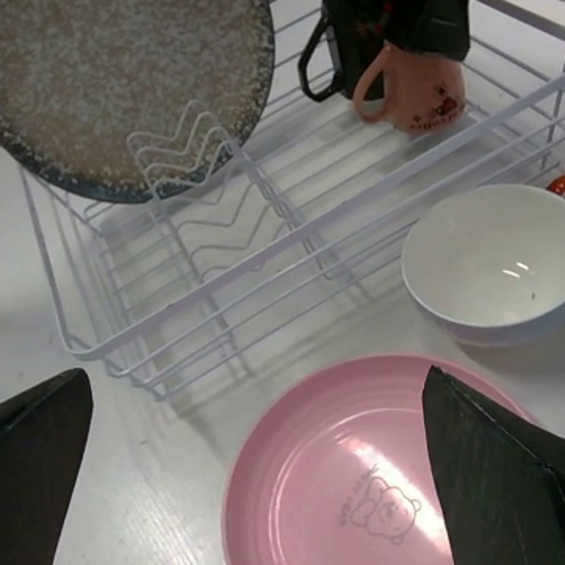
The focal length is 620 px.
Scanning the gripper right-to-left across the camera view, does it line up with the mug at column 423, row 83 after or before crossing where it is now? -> Before
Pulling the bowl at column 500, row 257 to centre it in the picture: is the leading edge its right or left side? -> Left
